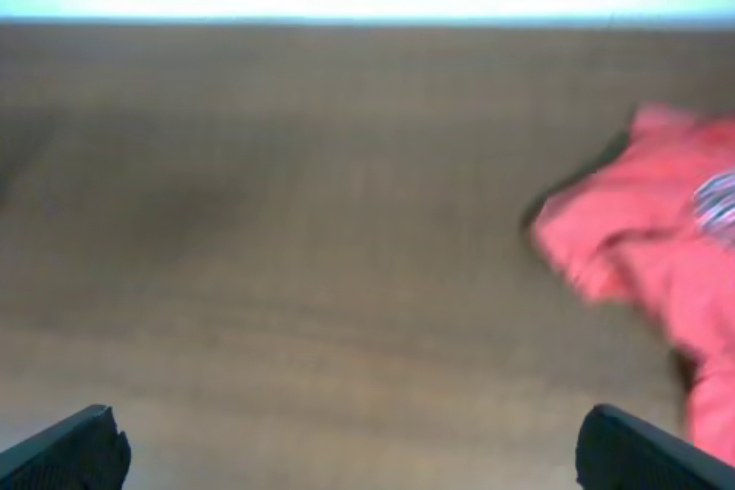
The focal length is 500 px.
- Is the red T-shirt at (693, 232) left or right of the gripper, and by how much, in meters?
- Right by 0.289 meters.
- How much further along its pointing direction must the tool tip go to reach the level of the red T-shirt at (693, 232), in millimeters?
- Around 314 millimeters.
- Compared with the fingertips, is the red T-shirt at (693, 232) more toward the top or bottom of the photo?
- Top.
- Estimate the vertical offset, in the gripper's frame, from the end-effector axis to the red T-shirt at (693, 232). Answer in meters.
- Down by 0.086 meters.
